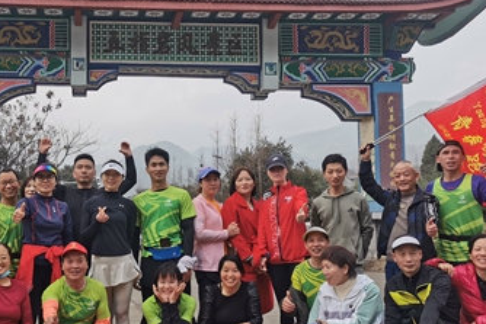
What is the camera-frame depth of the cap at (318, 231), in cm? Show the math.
Opposite edges: (303, 235), (328, 233)
Actual size across the view ~ 18.3 cm
Apparent size = sqrt((328 - 303)**2 + (235 - 233)**2) = 25 px
Focal length ~ 680 px
Distance from the camera = focal length * actual size / apparent size = 680 * 18.3 / 25 = 497.8 cm
